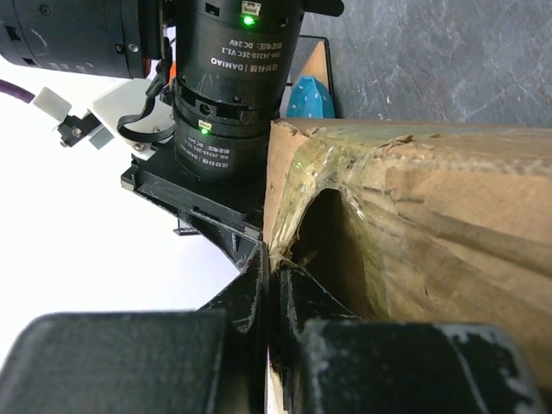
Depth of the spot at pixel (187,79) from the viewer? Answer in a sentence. From the lens, the spot at pixel (187,79) is about 6.3 in away.
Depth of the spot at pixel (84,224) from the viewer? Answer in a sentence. From the lens, the spot at pixel (84,224) is about 25.2 in away.
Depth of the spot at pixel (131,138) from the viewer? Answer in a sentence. From the lens, the spot at pixel (131,138) is about 8.1 in away.
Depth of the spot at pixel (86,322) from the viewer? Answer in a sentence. From the lens, the spot at pixel (86,322) is about 1.3 in away.
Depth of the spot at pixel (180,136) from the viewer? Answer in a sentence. From the lens, the spot at pixel (180,136) is about 7.3 in away.
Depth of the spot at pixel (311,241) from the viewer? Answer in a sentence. From the lens, the spot at pixel (311,241) is about 5.1 in away.
